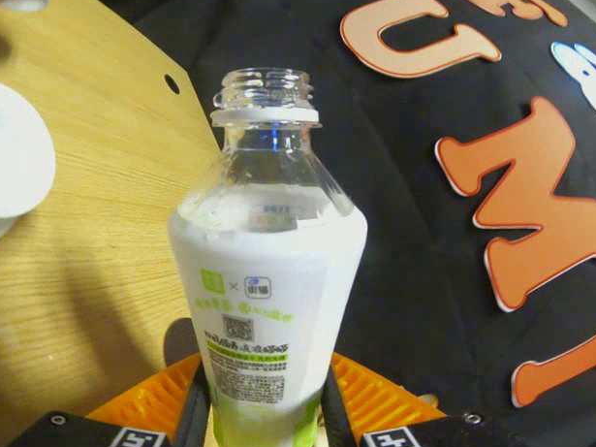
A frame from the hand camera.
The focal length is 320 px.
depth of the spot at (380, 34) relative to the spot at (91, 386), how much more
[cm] The spot at (380, 34) is 36.8 centimetres farther back.
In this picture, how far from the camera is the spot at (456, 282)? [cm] 46.5 centimetres, roughly.
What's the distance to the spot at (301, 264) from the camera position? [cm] Its depth is about 6.9 centimetres.
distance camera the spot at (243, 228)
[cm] Somewhere near 6.8 centimetres.
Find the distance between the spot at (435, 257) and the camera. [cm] Depth: 47.8 centimetres.
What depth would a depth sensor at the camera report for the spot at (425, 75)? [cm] I'd say 48.6 centimetres.
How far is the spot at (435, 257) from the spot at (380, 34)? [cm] Approximately 50.1 centimetres.
